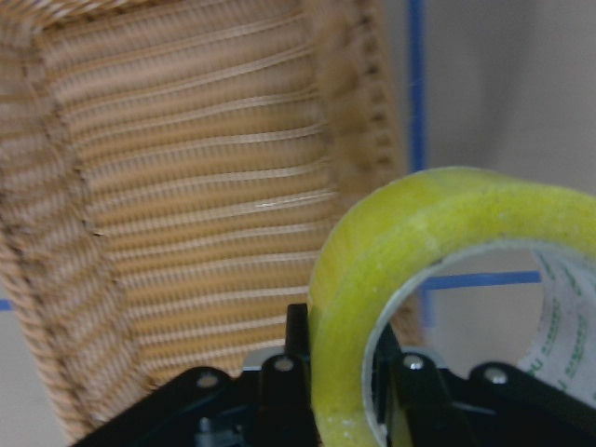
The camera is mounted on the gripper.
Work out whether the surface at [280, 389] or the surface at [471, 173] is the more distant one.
the surface at [471, 173]
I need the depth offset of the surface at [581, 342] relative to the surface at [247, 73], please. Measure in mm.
-113 mm
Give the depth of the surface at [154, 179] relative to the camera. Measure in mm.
303 mm
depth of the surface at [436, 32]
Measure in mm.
273 mm
